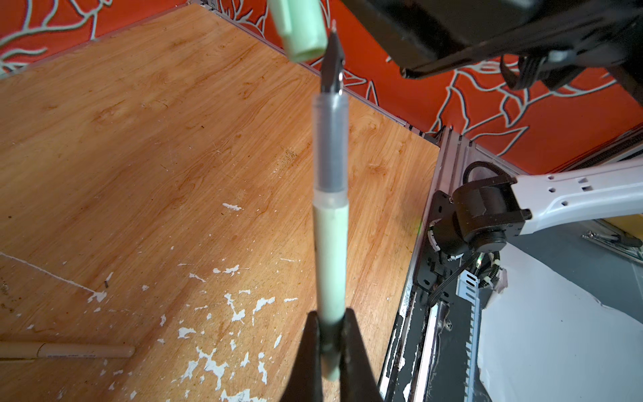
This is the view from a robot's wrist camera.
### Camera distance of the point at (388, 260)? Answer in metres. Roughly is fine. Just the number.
0.37

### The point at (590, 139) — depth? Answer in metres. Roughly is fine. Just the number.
0.48

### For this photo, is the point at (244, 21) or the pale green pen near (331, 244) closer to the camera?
pale green pen near (331, 244)

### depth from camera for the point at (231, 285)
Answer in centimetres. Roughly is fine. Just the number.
30

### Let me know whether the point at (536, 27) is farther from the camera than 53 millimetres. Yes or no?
yes

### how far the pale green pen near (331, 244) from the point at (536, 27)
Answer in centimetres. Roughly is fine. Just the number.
9

